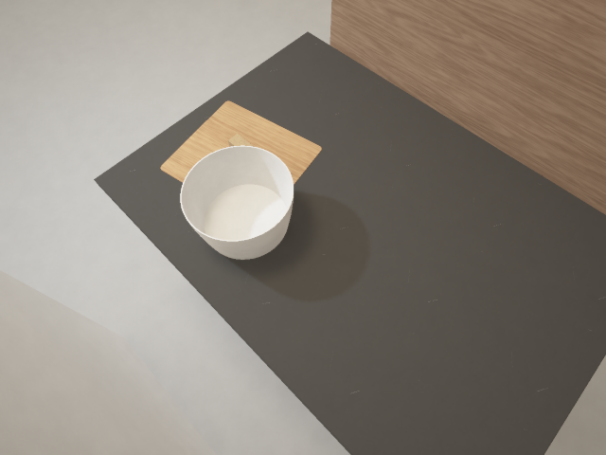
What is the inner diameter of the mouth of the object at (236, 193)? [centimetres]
19.5cm.
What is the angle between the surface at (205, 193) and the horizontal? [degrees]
81 deg.
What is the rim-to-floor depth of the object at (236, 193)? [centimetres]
10.4cm.
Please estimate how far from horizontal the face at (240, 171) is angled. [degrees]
81 deg.
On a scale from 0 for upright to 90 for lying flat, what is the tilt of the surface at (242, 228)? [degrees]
90 deg.
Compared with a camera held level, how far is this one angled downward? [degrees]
62 deg.
